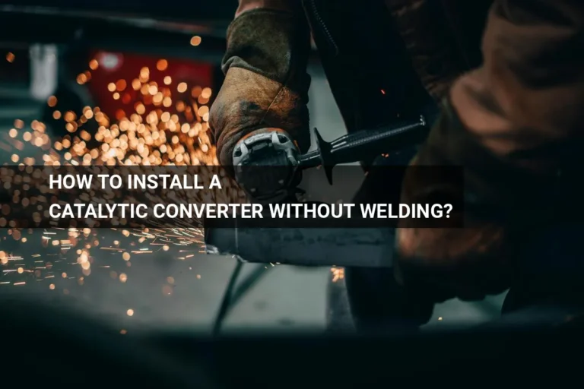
**Question:** camera to the metal pipe distance pls
In m, please. Tell me briefly.
**Answer:** Estimated at 1.14 metres.

**Question:** How far does the camera sit from the leather work glove seen at (264, 76) (m)? Tell me briefly.
**Answer:** That's 1.28 metres.

**Question:** Does the spot at (374, 105) or the spot at (424, 8) sit farther from the camera? Tell me briefly.
**Answer:** The spot at (374, 105), it's more distant.

**Question:** Camera distance of the spot at (352, 93) (m)? Tell me briefly.
**Answer:** Maybe 1.31 metres.

